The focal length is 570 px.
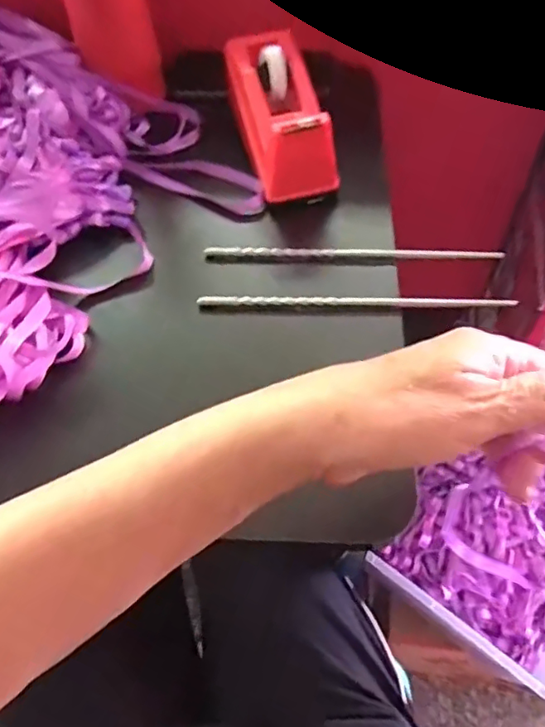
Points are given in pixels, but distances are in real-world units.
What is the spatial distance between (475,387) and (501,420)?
0.016 meters

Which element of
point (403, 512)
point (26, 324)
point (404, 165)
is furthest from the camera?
point (404, 165)

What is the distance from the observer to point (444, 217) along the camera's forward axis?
2.514 ft

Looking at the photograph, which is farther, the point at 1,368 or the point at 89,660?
the point at 89,660

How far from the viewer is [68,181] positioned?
1.498 feet

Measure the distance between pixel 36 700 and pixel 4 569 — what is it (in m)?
0.321

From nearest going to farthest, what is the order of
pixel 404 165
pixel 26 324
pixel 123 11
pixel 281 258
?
pixel 26 324 → pixel 281 258 → pixel 123 11 → pixel 404 165

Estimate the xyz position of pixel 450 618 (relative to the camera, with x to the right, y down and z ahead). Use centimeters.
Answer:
(19.2, 27.4, 60.8)

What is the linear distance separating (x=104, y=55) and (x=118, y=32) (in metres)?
0.024

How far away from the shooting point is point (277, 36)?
499mm

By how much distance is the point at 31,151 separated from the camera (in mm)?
453

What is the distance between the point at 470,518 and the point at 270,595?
0.315m

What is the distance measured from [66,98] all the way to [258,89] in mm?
173

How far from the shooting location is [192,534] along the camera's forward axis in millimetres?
234

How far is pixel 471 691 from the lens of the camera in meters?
0.921

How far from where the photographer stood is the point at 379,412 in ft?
0.667

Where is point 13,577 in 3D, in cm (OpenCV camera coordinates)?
(-10.0, 8.3, 21.9)

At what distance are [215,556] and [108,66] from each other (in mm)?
469

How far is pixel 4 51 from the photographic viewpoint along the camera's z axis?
518mm

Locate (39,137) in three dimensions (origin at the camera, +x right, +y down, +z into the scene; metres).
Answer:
(-0.187, -0.181, 0.453)

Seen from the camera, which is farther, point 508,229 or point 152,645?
point 508,229

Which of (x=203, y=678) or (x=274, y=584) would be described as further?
(x=274, y=584)

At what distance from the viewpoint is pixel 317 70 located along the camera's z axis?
0.560 meters
